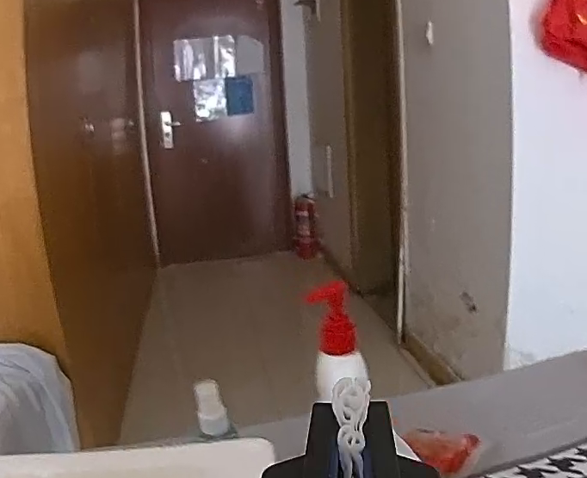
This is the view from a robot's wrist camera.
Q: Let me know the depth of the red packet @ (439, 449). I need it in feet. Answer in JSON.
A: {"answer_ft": 1.5}
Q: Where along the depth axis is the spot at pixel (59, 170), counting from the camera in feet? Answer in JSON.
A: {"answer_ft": 5.0}
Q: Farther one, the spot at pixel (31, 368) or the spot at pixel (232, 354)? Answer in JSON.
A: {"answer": "spot at pixel (232, 354)"}
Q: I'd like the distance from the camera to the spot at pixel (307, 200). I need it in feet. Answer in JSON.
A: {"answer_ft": 12.6}
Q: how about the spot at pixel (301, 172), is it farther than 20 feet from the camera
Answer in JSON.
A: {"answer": false}
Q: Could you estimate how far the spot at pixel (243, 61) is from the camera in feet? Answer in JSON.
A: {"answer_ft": 12.1}
